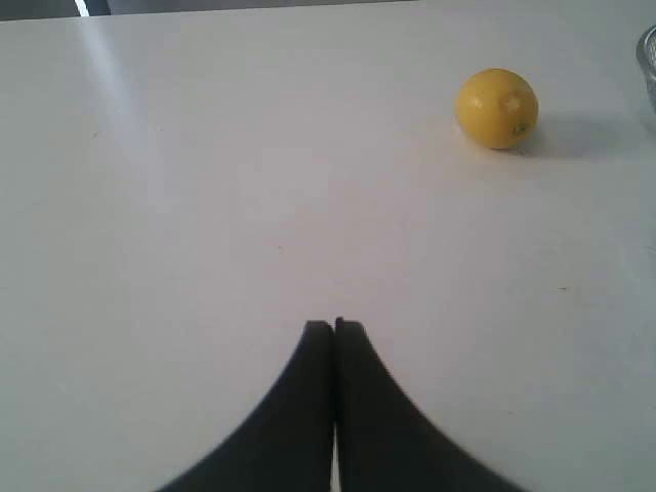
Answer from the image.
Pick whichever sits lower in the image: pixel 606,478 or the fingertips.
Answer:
In the image, pixel 606,478 appears lower than the fingertips.
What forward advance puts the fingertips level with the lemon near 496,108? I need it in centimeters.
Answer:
Around 27.9cm to go.
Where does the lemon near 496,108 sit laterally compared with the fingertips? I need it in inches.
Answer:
I'd say 4.9in right.
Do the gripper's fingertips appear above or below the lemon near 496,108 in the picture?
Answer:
In the picture, the gripper's fingertips are below the lemon near 496,108.
